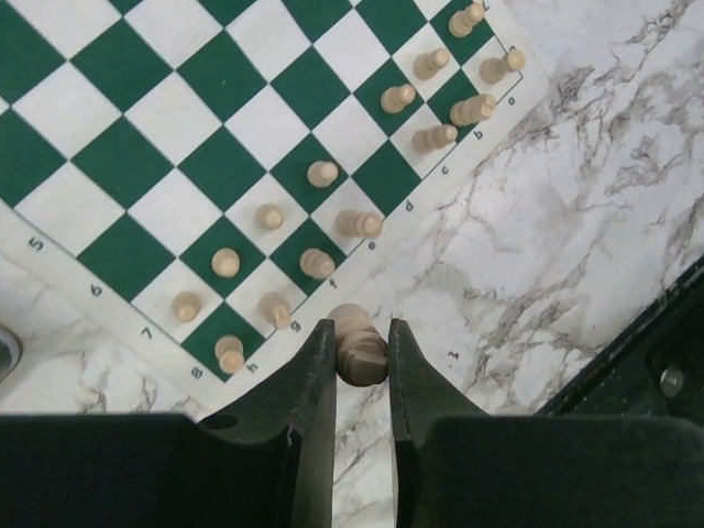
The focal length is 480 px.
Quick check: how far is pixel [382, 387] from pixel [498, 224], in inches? Best guess: 5.8 inches.
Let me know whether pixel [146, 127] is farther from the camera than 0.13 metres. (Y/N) Y
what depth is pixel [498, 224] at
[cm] 35.0 centimetres, roughly.
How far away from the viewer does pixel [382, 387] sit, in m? Looks like 0.338 metres.
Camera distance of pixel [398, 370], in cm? It's 10.0 centimetres away.
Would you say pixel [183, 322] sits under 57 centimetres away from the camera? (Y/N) Y
